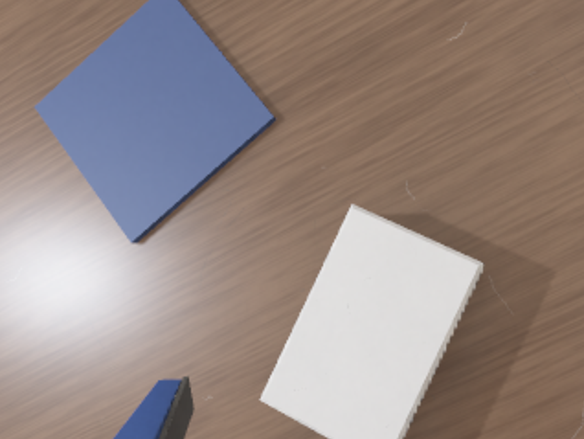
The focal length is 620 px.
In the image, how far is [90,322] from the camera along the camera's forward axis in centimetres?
21.4

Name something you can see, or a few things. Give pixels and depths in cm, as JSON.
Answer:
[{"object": "block", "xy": [371, 335], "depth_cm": 16.5}, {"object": "tile", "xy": [153, 114], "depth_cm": 21.4}]

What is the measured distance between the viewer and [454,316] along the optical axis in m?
0.159

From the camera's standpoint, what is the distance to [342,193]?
194 millimetres

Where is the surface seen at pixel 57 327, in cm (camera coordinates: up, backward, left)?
(-3.7, -21.7, 7.9)

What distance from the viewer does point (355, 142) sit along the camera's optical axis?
0.196m

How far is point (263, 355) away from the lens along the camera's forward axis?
19.5 cm

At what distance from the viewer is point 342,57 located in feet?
0.660

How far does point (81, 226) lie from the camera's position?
0.723 ft

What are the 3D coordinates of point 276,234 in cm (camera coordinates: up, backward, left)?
(-0.5, -19.9, 0.5)

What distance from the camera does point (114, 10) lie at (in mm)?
229
